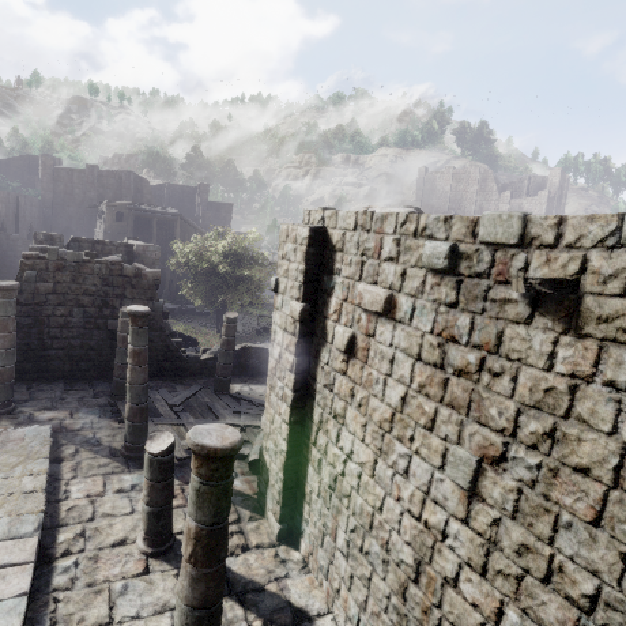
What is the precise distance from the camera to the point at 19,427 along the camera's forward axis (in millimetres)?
11230

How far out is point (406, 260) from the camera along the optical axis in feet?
21.2

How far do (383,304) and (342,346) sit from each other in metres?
1.25

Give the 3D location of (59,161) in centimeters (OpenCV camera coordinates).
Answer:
(-4617, -2758, 7335)

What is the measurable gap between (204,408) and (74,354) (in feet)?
18.4

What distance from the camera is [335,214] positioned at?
7954 millimetres

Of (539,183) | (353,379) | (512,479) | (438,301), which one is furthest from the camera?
(539,183)

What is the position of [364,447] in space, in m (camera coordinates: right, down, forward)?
(0.77, 2.11, 7.22)

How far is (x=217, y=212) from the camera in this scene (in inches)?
2741

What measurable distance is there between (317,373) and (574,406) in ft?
15.3

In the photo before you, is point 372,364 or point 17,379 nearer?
point 372,364

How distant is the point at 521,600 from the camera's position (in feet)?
16.2

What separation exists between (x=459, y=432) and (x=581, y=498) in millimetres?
1426

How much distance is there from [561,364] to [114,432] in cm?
1190

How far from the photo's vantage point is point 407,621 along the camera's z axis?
20.8 feet

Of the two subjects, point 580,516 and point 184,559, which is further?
point 184,559

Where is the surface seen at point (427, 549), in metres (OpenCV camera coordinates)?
(1.45, 3.04, 6.05)

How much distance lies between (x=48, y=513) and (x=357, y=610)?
636cm

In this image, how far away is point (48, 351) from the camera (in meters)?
15.2

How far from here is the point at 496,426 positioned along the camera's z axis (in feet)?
17.1

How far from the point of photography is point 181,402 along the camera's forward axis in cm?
1457

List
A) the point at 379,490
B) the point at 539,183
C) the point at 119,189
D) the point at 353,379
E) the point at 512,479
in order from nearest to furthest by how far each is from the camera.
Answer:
the point at 512,479, the point at 379,490, the point at 353,379, the point at 119,189, the point at 539,183

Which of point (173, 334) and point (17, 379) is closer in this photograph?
point (17, 379)
